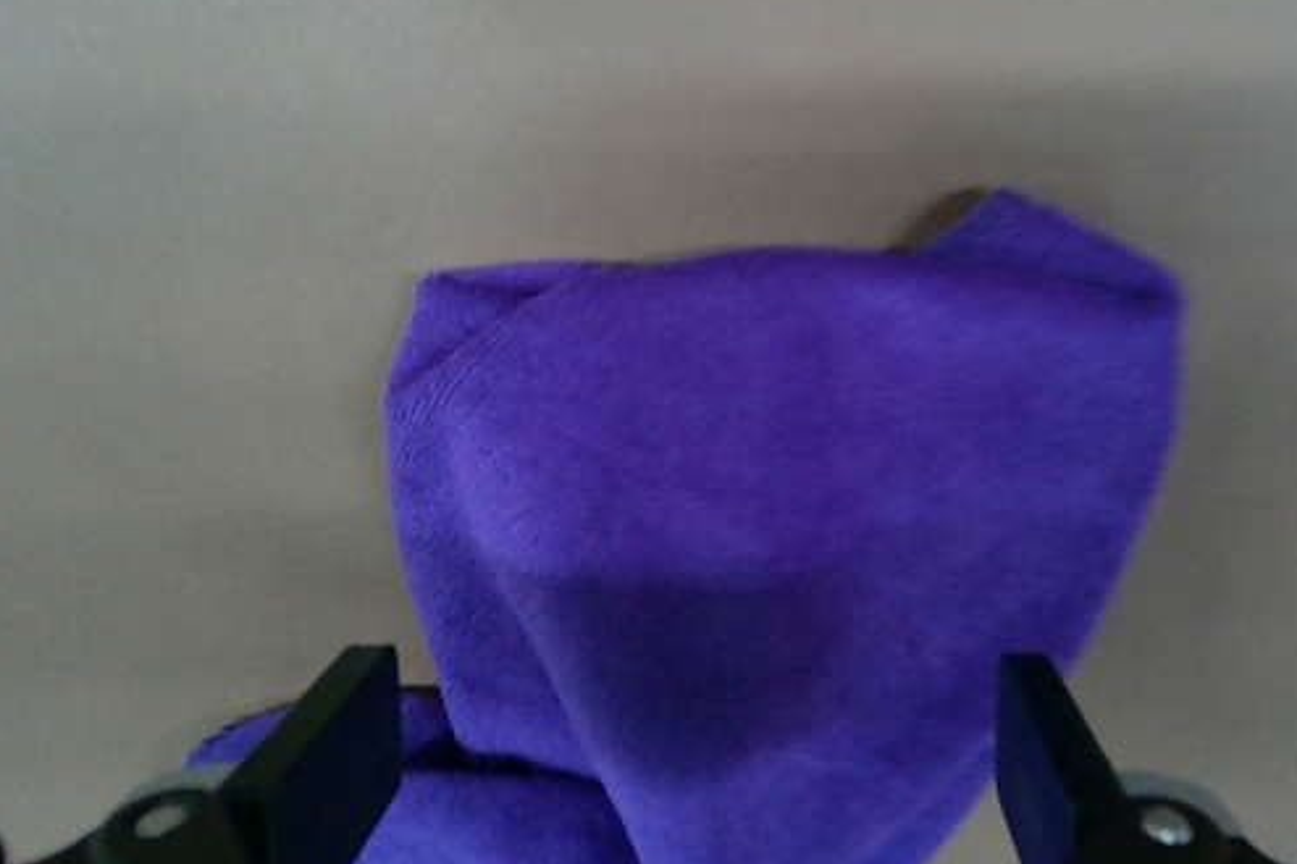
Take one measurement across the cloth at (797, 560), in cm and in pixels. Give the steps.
True size: about 13.0 cm
Endpoints: (405, 560), (1122, 560)
Size in pixels = 1122 - 405 = 717 px
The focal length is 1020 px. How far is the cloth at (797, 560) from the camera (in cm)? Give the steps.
Depth = focal length * true size / size in pixels = 1020 * 13.0 / 717 = 18.5 cm
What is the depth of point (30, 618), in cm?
20.1
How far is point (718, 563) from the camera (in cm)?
17.1
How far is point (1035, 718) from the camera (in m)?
0.127
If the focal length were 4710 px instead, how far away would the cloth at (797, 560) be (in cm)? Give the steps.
Depth = focal length * true size / size in pixels = 4710 * 13.0 / 717 = 85.4 cm
